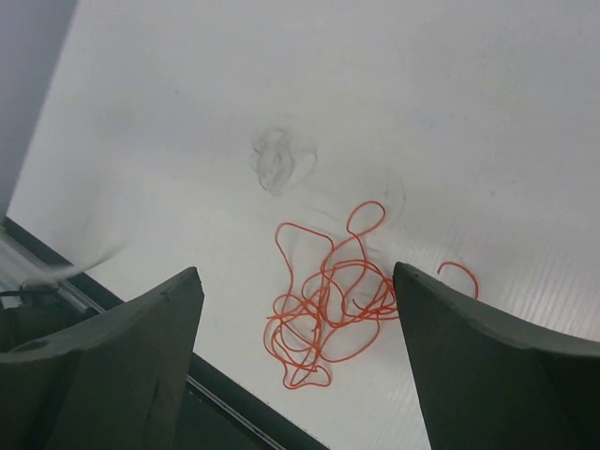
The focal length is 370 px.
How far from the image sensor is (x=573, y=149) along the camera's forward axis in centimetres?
27.2

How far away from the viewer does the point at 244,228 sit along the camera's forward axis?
391 millimetres

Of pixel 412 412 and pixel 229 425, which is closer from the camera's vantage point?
pixel 412 412

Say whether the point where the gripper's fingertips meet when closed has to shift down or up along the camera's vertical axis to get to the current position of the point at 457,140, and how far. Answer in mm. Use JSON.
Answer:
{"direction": "up", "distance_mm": 94}

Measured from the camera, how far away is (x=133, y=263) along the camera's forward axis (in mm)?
458

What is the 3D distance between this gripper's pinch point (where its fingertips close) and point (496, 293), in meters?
0.205

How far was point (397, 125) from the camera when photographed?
0.332 metres

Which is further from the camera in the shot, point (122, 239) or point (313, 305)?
point (122, 239)

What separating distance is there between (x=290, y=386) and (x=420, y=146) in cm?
25.2

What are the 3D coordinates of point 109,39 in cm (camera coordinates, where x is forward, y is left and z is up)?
(53.8, 28.5, 28.3)

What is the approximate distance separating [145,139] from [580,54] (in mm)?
462

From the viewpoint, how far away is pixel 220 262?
0.399m

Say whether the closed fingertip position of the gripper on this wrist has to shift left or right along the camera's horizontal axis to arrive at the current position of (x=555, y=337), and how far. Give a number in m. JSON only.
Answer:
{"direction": "right", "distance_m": 0.055}

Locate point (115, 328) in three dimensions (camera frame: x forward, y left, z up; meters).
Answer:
(0.085, 0.044, -0.023)

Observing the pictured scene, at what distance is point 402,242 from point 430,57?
16.8 cm

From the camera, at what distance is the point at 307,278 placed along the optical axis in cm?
34.4

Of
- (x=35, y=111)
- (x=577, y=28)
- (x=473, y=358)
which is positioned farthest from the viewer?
(x=35, y=111)

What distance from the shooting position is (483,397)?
3.08 inches

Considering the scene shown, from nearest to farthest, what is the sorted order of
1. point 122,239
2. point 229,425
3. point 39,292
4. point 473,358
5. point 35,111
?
point 473,358
point 229,425
point 122,239
point 39,292
point 35,111

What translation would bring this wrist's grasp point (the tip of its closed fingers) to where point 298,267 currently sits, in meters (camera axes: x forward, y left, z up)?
(0.209, 0.001, -0.019)

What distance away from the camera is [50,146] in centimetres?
57.2

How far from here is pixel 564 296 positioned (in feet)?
0.864

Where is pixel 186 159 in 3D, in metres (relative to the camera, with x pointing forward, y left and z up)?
(0.439, 0.139, 0.085)

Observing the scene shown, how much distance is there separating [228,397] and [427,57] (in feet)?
1.255

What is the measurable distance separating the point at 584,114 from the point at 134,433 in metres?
0.341

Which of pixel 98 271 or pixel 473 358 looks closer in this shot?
pixel 473 358

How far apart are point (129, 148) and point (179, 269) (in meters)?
0.189
